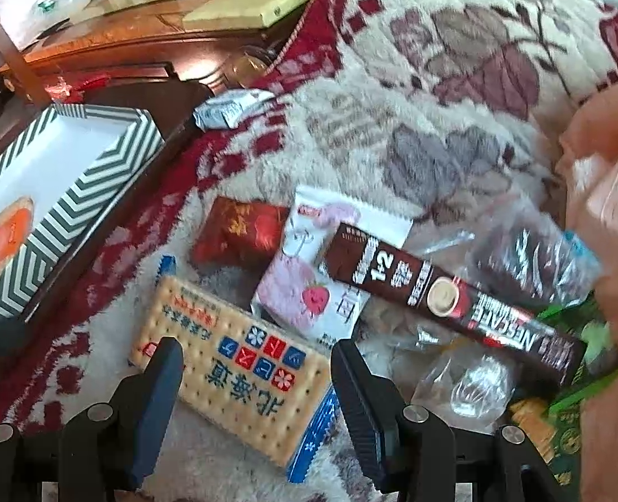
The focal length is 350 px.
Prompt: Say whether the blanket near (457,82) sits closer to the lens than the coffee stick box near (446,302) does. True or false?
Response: false

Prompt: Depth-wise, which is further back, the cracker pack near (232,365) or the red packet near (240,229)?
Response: The red packet, by depth.

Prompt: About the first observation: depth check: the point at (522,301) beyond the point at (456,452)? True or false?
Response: true

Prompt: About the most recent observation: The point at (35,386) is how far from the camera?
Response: I'd say 7.3in.

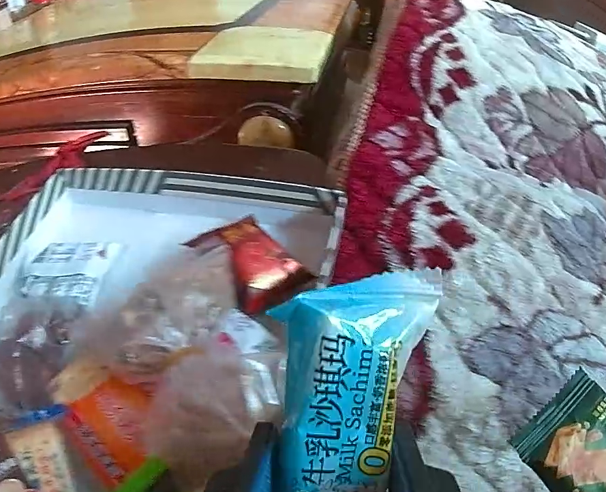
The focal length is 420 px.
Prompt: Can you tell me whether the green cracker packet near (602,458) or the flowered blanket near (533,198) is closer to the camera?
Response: I'd say the green cracker packet.

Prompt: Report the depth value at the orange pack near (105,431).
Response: That's 6.5in.

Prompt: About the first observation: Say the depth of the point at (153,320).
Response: I'd say 6.7in.

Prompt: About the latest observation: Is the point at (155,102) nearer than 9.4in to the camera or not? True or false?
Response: false

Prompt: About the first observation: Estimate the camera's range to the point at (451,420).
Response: About 5.5in from the camera.

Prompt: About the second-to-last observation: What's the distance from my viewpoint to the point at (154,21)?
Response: About 19.2in.

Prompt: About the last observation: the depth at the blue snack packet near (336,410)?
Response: Depth: 3.7in.

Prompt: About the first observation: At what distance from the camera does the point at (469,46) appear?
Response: 11.5in, roughly.

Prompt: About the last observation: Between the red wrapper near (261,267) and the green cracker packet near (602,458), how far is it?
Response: About 7.4in.

